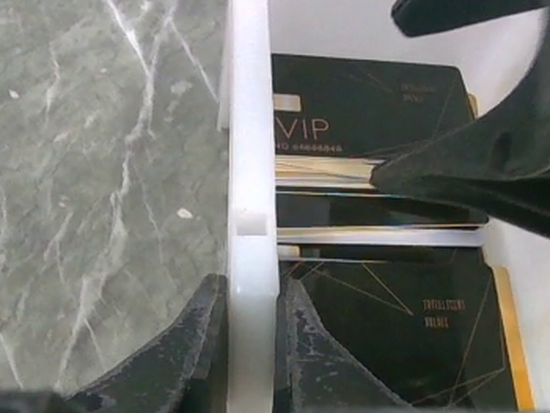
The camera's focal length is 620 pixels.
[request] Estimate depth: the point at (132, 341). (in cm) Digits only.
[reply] 20.6
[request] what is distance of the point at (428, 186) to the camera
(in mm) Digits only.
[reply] 172
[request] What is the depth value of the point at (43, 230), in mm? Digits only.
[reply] 210
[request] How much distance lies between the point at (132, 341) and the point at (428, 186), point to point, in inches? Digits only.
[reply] 4.3
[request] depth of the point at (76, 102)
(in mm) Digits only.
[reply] 232
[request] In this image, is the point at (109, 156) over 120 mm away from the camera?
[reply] yes
